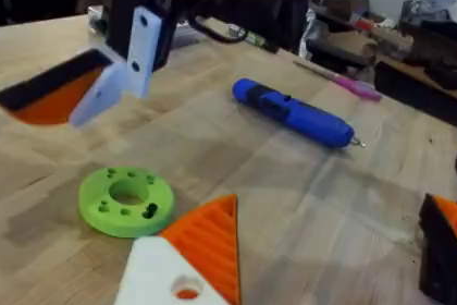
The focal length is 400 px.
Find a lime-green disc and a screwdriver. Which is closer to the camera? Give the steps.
Lime-green disc: pixel (125, 195), depth: about 40.1 cm
Screwdriver: pixel (307, 119), depth: about 60.6 cm
Compare the depths: 40.1 < 60.6
Answer: lime-green disc
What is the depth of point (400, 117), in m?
0.825
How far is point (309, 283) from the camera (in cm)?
38.4
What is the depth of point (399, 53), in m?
1.950
